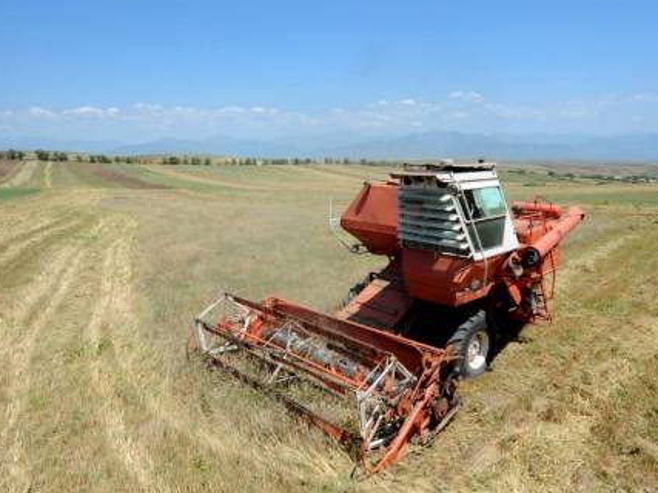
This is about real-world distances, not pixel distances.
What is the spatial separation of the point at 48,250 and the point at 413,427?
13667 mm

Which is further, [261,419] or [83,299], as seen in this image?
[83,299]

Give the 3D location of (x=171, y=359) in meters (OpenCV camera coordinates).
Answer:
(-2.16, 1.57, 6.94)

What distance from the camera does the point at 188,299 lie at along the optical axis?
9.78 m

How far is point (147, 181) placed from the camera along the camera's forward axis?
4560 centimetres

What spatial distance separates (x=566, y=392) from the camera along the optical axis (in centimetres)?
610

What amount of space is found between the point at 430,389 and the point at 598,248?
39.7 feet

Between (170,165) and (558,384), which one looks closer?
(558,384)

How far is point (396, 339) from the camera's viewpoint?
5.48 metres

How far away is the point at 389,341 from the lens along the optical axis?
5679mm

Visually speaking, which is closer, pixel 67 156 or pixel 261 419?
pixel 261 419

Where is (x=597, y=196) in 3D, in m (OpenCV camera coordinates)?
(19.26, -3.58, 35.01)

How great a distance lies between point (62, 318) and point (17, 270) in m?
4.59

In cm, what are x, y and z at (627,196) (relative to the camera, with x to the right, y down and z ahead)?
(2089, -348, 3398)

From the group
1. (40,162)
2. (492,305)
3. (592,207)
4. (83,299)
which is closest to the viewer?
(492,305)

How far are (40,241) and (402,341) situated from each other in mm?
15029

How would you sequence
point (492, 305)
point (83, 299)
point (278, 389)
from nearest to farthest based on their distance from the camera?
point (278, 389)
point (492, 305)
point (83, 299)

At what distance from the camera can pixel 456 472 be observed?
15.2 feet

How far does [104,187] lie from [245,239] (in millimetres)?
25773

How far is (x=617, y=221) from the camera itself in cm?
2081

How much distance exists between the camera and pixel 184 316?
28.7 feet

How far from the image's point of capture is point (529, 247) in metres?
7.03

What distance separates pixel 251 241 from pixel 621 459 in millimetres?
12887
